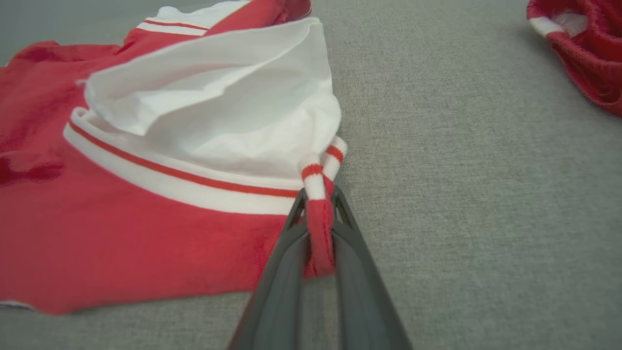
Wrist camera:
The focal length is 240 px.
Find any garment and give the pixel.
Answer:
121,242
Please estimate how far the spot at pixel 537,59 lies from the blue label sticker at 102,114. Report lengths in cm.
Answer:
Blue label sticker not found.
